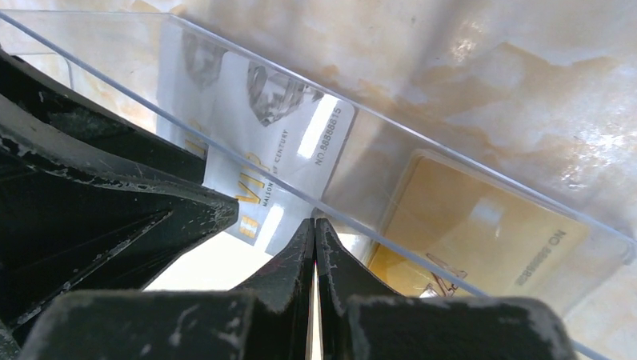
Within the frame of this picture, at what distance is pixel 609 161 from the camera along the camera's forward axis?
0.098m

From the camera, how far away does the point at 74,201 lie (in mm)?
83

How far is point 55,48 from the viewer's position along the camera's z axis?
18.7cm

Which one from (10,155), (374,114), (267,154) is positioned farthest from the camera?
(267,154)

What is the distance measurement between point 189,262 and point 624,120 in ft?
0.712

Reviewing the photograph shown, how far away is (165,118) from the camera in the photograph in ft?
0.552

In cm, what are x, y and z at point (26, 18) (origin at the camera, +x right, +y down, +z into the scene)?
(-15.5, -8.6, 18.5)

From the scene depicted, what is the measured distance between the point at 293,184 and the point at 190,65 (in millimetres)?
68

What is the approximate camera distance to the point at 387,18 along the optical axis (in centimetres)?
10.9

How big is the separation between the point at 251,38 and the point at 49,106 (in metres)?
0.071

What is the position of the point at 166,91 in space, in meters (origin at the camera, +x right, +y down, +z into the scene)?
(-0.072, -0.042, 0.163)

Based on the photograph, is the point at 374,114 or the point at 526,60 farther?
the point at 374,114

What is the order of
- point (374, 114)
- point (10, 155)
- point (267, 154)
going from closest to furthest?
point (10, 155), point (374, 114), point (267, 154)

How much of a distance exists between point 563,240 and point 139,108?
0.194 meters

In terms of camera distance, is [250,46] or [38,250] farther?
[250,46]

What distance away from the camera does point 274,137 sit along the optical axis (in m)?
0.142

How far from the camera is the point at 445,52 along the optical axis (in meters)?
0.106

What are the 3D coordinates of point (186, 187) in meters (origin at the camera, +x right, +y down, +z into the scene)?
(-0.044, 0.003, 0.117)

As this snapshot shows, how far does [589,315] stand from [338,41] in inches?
5.14

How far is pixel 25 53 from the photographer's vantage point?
196 millimetres

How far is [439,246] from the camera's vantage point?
0.424 ft

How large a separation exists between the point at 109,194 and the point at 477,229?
0.115 meters

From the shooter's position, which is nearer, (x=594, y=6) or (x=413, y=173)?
(x=594, y=6)
